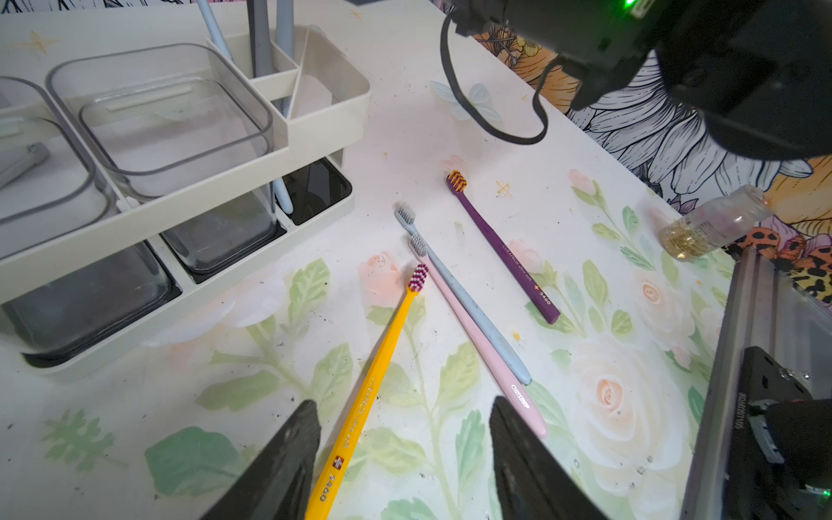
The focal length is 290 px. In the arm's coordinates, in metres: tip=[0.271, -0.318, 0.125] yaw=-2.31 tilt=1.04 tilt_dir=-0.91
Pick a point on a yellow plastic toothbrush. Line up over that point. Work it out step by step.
Yellow plastic toothbrush: pixel (330, 479)
Where the gripper would land: (360, 429)
Gap right in the image ≈ -0.016 m
Gap up in the image ≈ -0.024 m
Image right, in the arm's axes = (cos(yaw), sin(yaw)) = (cos(-2.31), sin(-2.31)) = (-0.674, -0.739)
Image up, in the arm's axes = (-sin(yaw), cos(yaw)) = (0.739, -0.674)
Move = gap right × image right + gap up × image up = -0.016 × (-0.674, -0.739) + (-0.024) × (0.739, -0.674) = (-0.007, 0.028) m
Target = tip + move = (0.271, -0.318) + (-0.007, 0.028) = (0.264, -0.290) m
Distance to move = √((-0.007)² + 0.028²) = 0.029 m
Lined up to begin with (within 0.02 m)? 0.029 ≥ 0.02, so no
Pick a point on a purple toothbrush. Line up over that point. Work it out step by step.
Purple toothbrush: pixel (455, 179)
Where the gripper would land: (360, 429)
Gap right in the image ≈ 0.087 m
Gap up in the image ≈ 0.227 m
Image right, in the arm's axes = (cos(yaw), sin(yaw)) = (cos(-2.31), sin(-2.31)) = (-0.674, -0.739)
Image up, in the arm's axes = (-sin(yaw), cos(yaw)) = (0.739, -0.674)
Move = gap right × image right + gap up × image up = 0.087 × (-0.674, -0.739) + 0.227 × (0.739, -0.674) = (0.109, -0.217) m
Target = tip + move = (0.271, -0.318) + (0.109, -0.217) = (0.380, -0.535) m
Distance to move = √(0.109² + (-0.217)²) = 0.243 m
Lined up to begin with (within 0.02 m)? 0.243 ≥ 0.02, so no
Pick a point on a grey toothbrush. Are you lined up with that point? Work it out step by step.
Grey toothbrush: pixel (405, 217)
Where the gripper would land: (360, 429)
Gap right in the image ≈ 0.032 m
Gap up in the image ≈ 0.171 m
Image right, in the arm's axes = (cos(yaw), sin(yaw)) = (cos(-2.31), sin(-2.31)) = (-0.674, -0.739)
Image up, in the arm's axes = (-sin(yaw), cos(yaw)) = (0.739, -0.674)
Move = gap right × image right + gap up × image up = 0.032 × (-0.674, -0.739) + 0.171 × (0.739, -0.674) = (0.105, -0.139) m
Target = tip + move = (0.271, -0.318) + (0.105, -0.139) = (0.376, -0.457) m
Distance to move = √(0.105² + (-0.139)²) = 0.174 m
Lined up (within 0.02 m)? 0.174 ≥ 0.02, so no
